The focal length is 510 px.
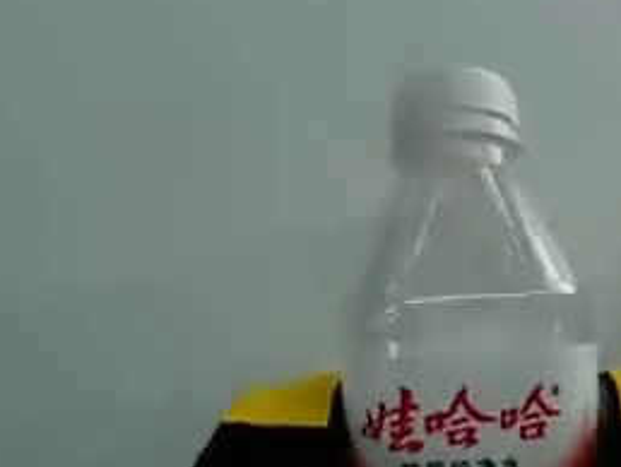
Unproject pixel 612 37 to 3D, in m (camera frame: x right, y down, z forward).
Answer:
(0.131, -0.087, 0.184)

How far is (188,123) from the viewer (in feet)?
0.611

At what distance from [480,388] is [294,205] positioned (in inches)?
4.06

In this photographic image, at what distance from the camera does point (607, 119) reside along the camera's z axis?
0.169 meters

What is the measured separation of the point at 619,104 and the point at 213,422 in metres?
0.190

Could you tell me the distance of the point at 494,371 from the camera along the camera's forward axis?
7.7 cm

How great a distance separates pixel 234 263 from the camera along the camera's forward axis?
0.539 feet

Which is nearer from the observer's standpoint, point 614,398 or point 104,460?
point 614,398

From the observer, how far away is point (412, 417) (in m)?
0.081

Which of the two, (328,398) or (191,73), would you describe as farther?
(191,73)

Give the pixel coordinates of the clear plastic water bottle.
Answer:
[468,403]

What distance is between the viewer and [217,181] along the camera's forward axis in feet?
0.576

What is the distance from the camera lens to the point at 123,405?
151 millimetres

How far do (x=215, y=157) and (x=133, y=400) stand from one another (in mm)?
88

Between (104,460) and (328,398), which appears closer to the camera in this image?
(328,398)

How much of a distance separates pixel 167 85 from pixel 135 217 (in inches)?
2.20

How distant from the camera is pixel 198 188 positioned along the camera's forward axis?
17.5cm

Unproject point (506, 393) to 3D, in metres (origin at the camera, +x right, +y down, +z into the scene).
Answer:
(0.030, 0.027, 0.076)
